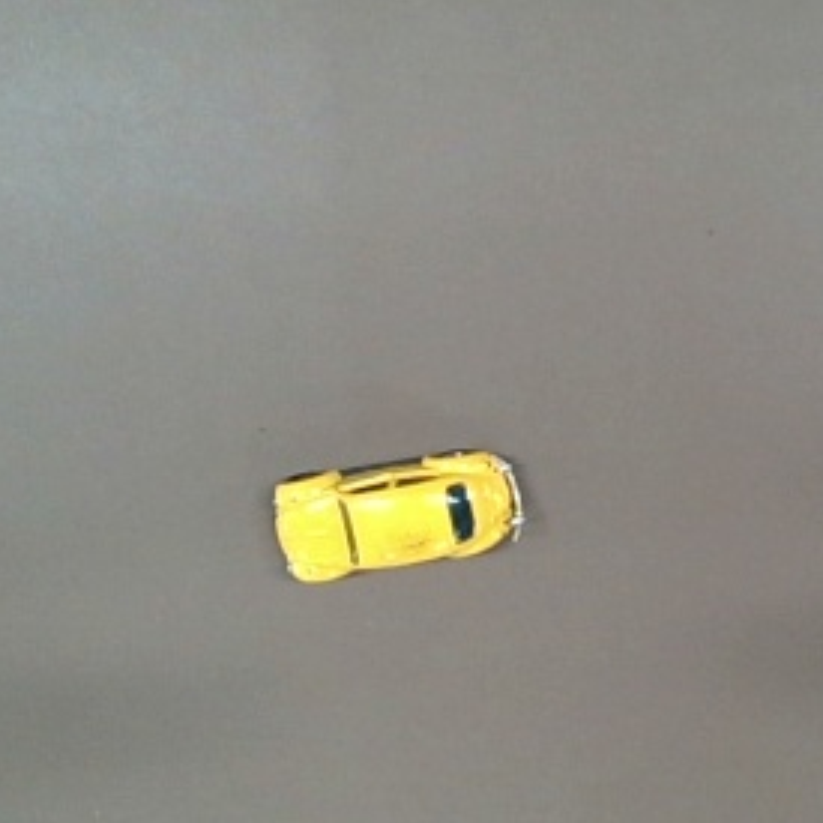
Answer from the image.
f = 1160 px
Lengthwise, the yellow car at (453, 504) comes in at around 10.7 cm.
